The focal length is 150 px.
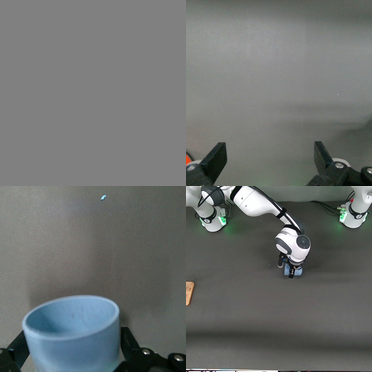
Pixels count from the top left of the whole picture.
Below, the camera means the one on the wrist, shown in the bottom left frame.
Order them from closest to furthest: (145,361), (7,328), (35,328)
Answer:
(145,361), (35,328), (7,328)

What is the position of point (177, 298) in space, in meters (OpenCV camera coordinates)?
(0.098, 0.023, 0.178)

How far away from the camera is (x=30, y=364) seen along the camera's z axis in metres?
0.179

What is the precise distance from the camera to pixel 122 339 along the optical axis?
0.460 ft

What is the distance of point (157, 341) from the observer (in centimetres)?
17.6

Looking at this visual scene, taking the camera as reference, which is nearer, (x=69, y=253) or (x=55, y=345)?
(x=55, y=345)

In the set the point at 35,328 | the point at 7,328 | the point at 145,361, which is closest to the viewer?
the point at 145,361

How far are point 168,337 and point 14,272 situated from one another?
19.6cm

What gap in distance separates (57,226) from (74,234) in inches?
0.89

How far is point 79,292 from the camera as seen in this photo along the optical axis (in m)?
0.175

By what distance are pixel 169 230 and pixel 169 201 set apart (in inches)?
1.35

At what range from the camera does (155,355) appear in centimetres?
10.4

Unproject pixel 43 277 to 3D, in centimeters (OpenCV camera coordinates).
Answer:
(-5.8, -0.1, 17.4)

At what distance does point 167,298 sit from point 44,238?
0.526ft

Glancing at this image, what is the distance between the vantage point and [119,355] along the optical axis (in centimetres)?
16.7

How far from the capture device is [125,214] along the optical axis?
18.0cm

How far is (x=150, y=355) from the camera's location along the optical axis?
102 mm

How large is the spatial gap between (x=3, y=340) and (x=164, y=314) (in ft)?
0.627

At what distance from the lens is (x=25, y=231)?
6.87 inches

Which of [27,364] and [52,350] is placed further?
[27,364]

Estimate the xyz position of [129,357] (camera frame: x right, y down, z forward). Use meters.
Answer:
(0.029, 0.061, 0.118)

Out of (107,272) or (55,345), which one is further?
(107,272)

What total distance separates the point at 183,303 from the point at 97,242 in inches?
4.80
